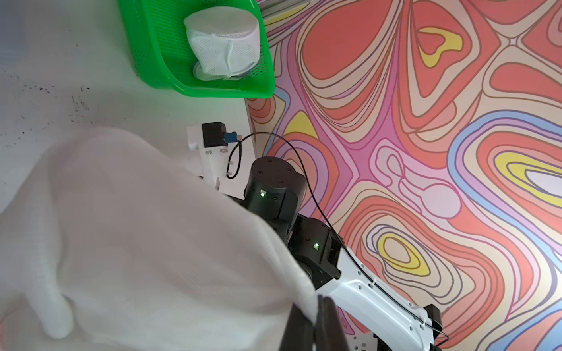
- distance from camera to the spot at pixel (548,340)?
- about 57.0 centimeters
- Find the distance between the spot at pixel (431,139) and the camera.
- about 62.3 centimeters
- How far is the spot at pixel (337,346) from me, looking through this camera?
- about 7.1 centimeters
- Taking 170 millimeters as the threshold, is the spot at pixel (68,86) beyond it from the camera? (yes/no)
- yes
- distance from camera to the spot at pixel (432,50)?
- about 59.4 centimeters
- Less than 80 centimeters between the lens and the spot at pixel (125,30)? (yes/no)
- yes
